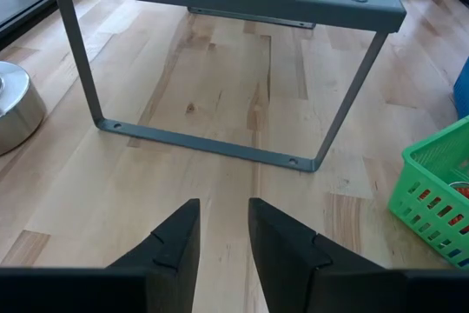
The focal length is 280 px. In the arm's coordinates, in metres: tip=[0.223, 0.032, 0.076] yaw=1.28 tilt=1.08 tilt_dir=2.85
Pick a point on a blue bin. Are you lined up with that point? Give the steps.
Blue bin: at (463, 81)
Going straight down, the gripper lands at: (214, 288)
Offset right in the image ≈ 0.285 m
Offset up in the image ≈ 0.218 m
Image right, in the arm's axes = (cos(yaw), sin(yaw)) = (cos(1.28), sin(1.28)) = (0.287, 0.958)
Image up, in the arm's axes = (-sin(yaw), cos(yaw)) = (-0.958, 0.287)
Move = offset right · image right + offset up · image up = 0.285 · (0.287, 0.958) + 0.218 · (-0.958, 0.287) = (-0.127, 0.336) m
New position = tip + move = (0.223, 0.032) + (-0.127, 0.336) = (0.096, 0.368) m
Length of the move = √((-0.127)² + 0.336²) = 0.359 m
Lined up (within 0.02 m)? 0.359 ≥ 0.02, so no
